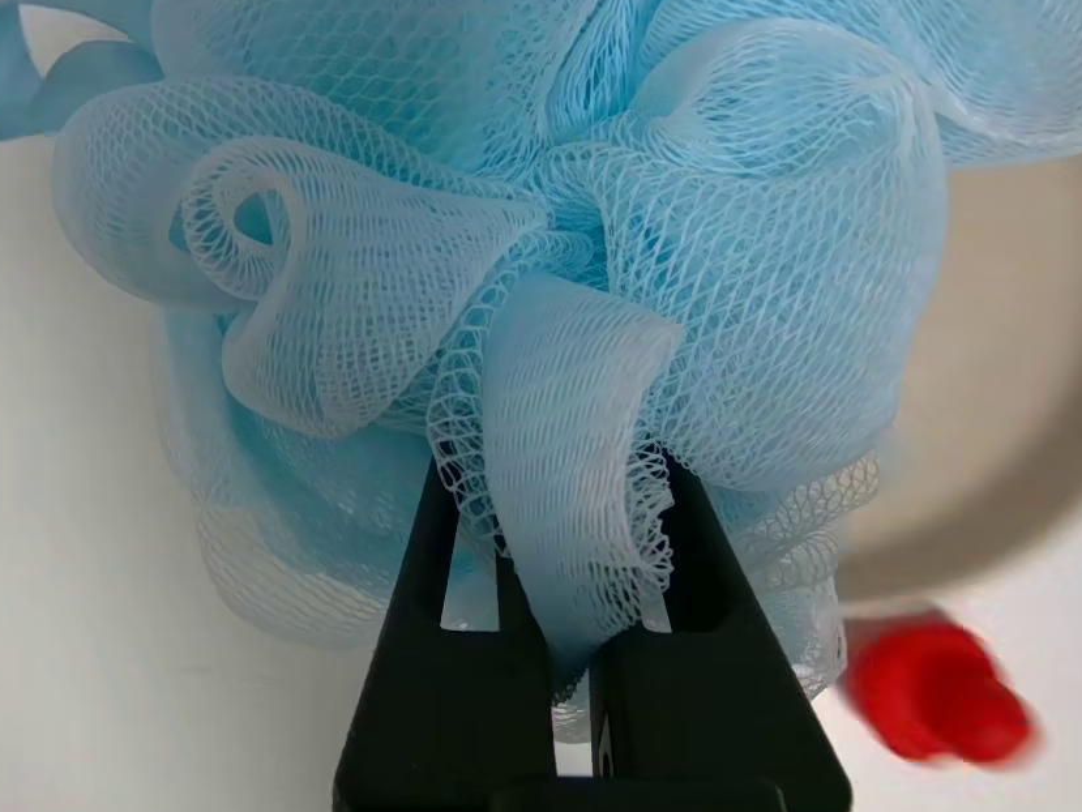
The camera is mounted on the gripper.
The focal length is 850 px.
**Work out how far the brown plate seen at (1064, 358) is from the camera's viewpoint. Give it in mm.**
290 mm.

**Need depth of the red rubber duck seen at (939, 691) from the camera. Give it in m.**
0.27 m.

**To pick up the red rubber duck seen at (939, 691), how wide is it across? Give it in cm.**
5 cm.

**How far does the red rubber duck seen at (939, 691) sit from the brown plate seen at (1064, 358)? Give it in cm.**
12 cm.

